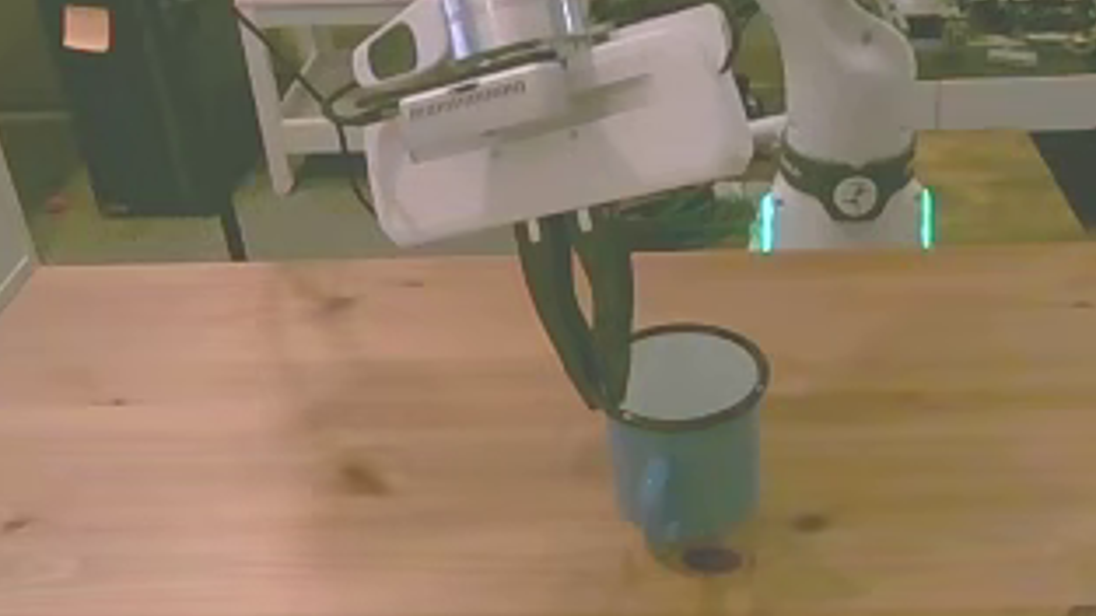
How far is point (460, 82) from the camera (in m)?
0.680
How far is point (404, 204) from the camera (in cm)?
70.8
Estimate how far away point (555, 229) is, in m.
0.688
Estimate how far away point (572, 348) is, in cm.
69.2
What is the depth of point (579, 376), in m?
0.693
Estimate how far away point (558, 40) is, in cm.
65.7
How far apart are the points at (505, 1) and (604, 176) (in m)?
0.093
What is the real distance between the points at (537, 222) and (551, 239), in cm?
1.1
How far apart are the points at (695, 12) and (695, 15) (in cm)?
0.2
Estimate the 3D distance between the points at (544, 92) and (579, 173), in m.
0.043
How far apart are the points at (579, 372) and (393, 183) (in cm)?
13.8
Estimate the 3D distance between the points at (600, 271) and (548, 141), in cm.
6.8
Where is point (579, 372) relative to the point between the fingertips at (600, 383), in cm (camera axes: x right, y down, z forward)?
-1.0, -0.5, -0.8
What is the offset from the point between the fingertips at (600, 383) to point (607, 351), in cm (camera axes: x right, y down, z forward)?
0.4, -1.6, -1.7
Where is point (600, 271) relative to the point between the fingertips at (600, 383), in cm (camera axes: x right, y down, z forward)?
0.1, -5.6, -2.3
